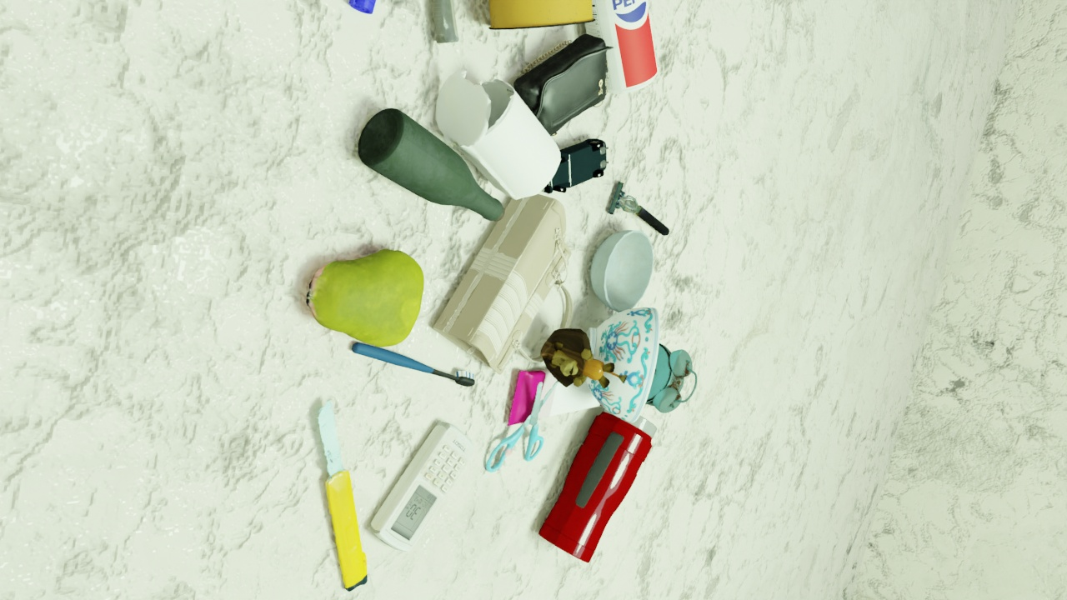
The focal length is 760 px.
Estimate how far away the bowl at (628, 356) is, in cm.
94.1
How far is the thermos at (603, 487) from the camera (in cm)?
100.9
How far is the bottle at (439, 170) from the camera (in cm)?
71.0
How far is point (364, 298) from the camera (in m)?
0.653
